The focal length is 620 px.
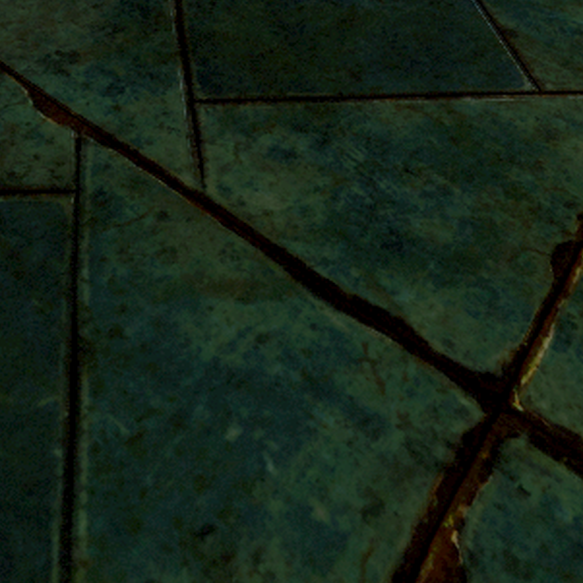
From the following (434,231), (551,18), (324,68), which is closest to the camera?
(434,231)

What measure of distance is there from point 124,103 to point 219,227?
1043mm

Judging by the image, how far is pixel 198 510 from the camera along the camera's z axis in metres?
2.45

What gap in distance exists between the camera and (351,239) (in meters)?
3.15

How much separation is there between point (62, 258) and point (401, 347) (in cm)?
160

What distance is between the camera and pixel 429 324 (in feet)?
9.75

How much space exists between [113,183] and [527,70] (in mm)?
2756

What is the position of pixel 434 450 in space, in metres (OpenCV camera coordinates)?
(0.54, 0.59, 2.70)

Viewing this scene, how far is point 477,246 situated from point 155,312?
1.62 m

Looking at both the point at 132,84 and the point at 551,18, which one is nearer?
the point at 132,84

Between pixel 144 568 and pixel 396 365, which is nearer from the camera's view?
pixel 144 568

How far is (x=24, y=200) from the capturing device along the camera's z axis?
118 inches

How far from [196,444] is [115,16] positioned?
2.84m

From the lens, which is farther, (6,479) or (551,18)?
(551,18)

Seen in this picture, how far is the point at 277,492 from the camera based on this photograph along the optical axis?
2.52 metres

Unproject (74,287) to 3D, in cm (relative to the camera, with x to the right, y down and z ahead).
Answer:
(-100, -3, 280)

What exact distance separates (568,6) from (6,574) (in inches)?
189

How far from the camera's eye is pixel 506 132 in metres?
3.68

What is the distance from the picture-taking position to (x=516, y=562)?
254 cm

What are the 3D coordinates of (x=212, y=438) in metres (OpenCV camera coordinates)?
(-0.33, 0.55, 2.58)

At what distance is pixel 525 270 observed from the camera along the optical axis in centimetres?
320

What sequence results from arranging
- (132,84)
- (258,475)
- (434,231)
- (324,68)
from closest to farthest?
(258,475), (434,231), (132,84), (324,68)

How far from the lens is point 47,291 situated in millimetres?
2777
